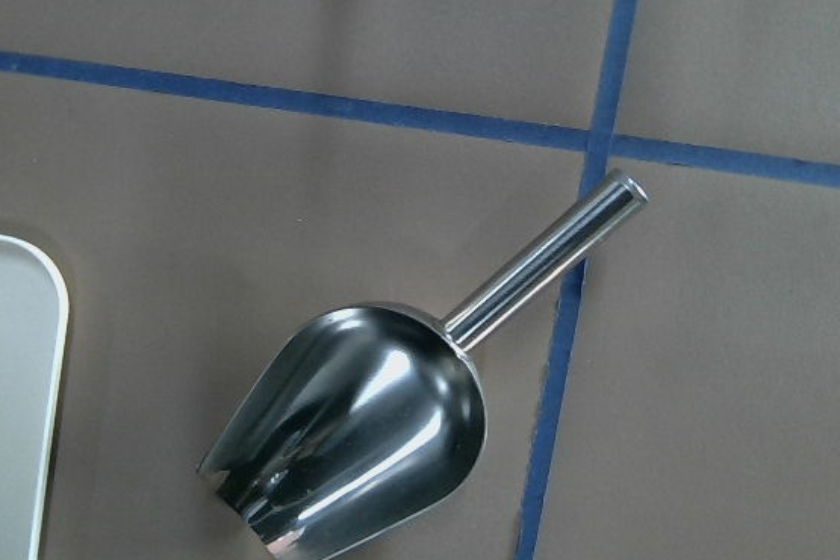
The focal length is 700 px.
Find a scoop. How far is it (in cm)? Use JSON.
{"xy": [360, 427], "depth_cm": 31.6}
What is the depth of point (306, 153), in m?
0.340
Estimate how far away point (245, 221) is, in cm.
34.6
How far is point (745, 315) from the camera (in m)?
0.324
